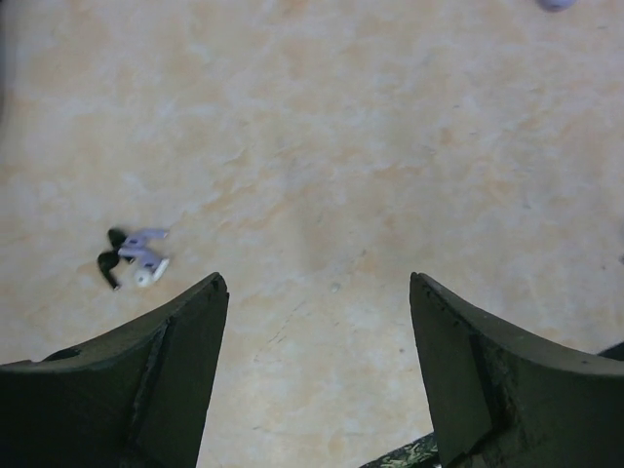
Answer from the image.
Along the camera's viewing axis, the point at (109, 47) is 33.6 cm out.
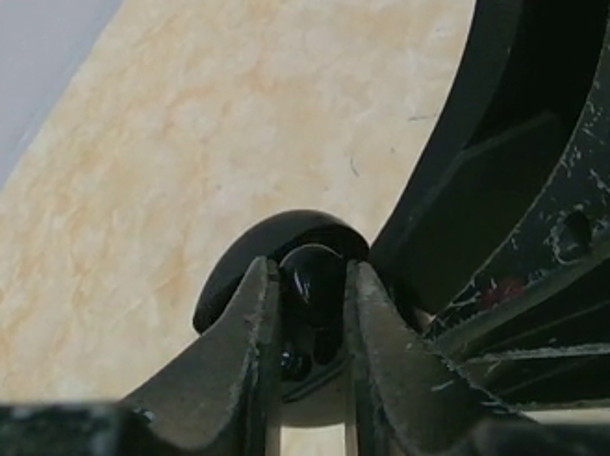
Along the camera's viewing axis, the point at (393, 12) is 50.1 cm out.
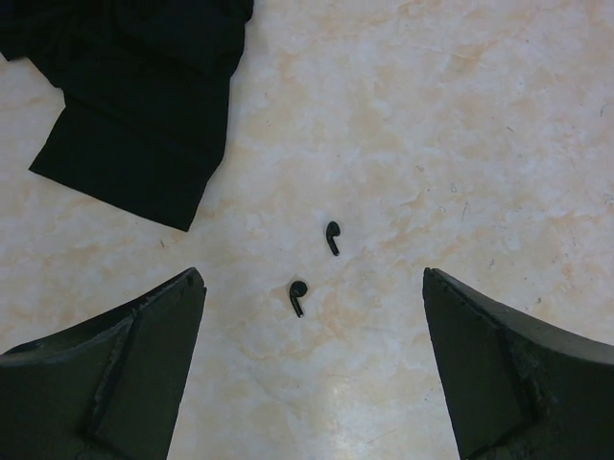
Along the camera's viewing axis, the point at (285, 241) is 36.1 cm out.
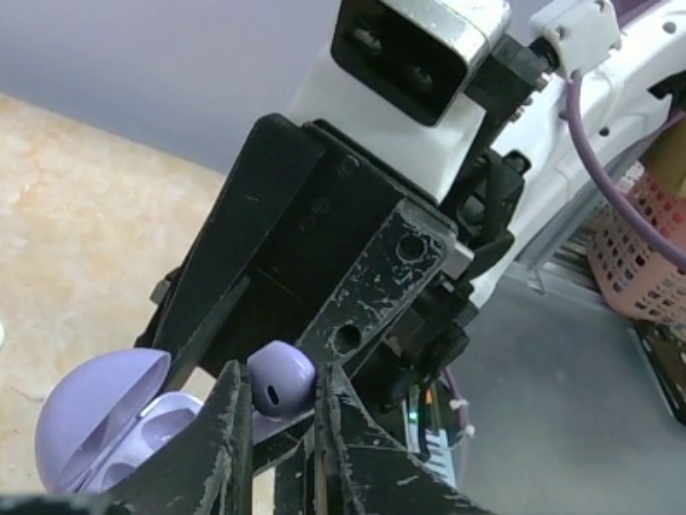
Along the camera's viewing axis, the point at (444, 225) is 20.8 cm out.
